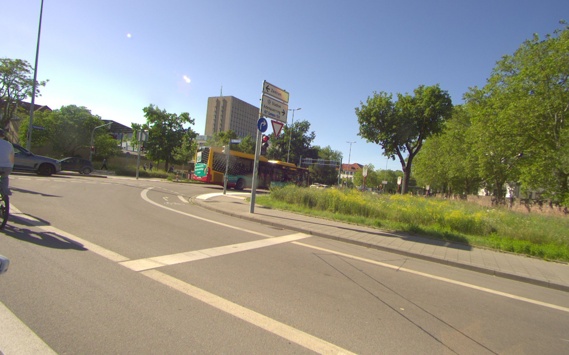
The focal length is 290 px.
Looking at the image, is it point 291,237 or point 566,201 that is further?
point 566,201

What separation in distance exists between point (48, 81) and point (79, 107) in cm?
2132

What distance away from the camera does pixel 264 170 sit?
88.3 feet

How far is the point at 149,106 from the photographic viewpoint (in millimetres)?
50521

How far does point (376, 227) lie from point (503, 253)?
4.06 m

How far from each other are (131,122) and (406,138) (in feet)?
148

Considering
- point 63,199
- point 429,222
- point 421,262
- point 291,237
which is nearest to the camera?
point 421,262

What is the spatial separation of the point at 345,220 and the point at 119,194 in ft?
34.1

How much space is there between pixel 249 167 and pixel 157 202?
13084 millimetres

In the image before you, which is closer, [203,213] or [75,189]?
[203,213]

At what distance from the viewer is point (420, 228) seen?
10976mm

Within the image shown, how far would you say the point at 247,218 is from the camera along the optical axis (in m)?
11.1

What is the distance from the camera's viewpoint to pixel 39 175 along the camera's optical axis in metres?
18.6

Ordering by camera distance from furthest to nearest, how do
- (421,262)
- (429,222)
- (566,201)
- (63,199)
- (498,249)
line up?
(566,201) → (429,222) → (63,199) → (498,249) → (421,262)

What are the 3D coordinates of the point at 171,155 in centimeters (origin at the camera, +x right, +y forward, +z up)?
(-1927, 5035, 357)

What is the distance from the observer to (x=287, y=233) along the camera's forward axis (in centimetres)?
938

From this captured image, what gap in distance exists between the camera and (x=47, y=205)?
8746 millimetres

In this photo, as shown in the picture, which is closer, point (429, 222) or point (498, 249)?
point (498, 249)

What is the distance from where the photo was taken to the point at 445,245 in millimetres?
9554

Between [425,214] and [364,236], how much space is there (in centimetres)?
417

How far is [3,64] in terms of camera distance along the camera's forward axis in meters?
52.4

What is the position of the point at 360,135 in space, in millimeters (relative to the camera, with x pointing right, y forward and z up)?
(6915, 26766, 3635)

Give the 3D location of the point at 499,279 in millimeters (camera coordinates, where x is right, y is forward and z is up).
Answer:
(4954, 6713, -2267)
